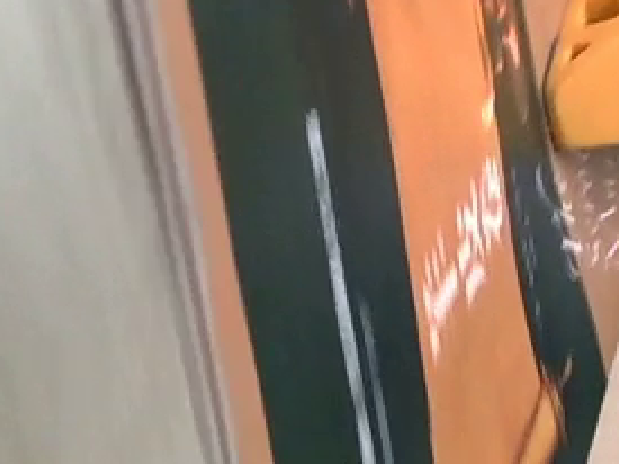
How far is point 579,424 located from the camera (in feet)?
0.552

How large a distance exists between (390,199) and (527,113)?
0.257 feet

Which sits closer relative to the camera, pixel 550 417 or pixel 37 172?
pixel 37 172

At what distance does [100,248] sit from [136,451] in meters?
0.014

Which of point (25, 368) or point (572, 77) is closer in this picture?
point (25, 368)

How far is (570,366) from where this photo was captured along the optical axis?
0.169 meters

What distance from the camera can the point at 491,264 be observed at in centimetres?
13.1

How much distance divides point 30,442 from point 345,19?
51 millimetres

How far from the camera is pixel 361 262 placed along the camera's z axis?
8.9 centimetres

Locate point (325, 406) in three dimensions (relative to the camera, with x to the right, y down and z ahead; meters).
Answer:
(0.002, 0.015, 0.079)

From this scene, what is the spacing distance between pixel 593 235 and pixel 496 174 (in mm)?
69

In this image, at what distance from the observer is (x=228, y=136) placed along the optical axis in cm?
6.7

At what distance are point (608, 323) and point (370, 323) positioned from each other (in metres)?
0.129

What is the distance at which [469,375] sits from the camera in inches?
4.63

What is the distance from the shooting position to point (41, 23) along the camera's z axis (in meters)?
0.053

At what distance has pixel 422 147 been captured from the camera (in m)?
0.108

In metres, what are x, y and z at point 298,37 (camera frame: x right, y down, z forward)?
(-0.001, -0.018, 0.080)

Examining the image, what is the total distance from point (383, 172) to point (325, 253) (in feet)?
0.059

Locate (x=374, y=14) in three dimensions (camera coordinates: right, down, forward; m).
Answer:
(0.007, -0.024, 0.097)

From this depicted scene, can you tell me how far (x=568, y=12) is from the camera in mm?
196
